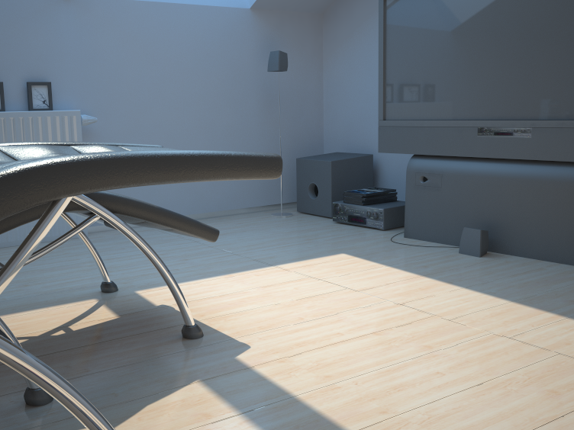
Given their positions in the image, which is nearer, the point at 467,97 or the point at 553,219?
the point at 553,219

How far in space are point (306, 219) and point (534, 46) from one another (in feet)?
6.39

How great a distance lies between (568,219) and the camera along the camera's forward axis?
3315 mm

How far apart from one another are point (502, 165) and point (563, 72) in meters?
0.55

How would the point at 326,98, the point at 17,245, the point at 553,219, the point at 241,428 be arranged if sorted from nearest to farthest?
the point at 241,428 → the point at 553,219 → the point at 17,245 → the point at 326,98

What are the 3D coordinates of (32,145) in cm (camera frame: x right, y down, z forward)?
(-62, -17, 161)

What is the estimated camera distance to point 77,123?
13.5ft

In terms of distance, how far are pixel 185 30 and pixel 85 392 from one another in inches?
128

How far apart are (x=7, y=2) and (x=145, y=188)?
56.7 inches

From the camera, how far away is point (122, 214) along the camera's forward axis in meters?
2.21

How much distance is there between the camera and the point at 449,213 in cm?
382

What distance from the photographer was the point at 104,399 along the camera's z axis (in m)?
1.85

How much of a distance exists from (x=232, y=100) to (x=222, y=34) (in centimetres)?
47

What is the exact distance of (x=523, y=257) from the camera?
3505 mm

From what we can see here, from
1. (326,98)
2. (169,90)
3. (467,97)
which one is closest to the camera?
(467,97)

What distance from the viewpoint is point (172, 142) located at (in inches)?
183

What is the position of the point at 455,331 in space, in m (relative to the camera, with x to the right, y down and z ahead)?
(0.58, 0.40, 2.39)

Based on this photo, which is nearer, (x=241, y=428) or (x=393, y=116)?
(x=241, y=428)

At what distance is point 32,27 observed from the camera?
4.01 meters

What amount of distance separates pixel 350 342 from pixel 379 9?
245cm

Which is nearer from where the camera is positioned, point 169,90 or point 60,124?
point 60,124

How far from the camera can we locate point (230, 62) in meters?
4.86

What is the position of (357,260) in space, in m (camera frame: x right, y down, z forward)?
(0.36, 0.23, 3.49)
